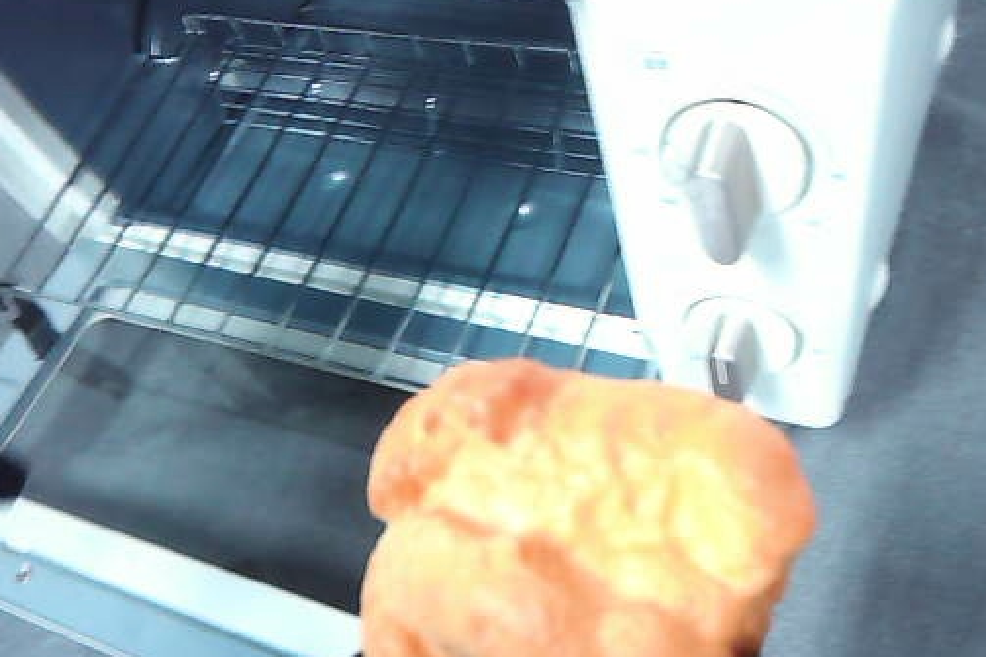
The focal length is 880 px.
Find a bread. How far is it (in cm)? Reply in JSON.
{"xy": [585, 581], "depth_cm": 8.7}
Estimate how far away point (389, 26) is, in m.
0.432
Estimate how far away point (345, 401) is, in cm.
40.4
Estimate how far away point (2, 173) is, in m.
0.396
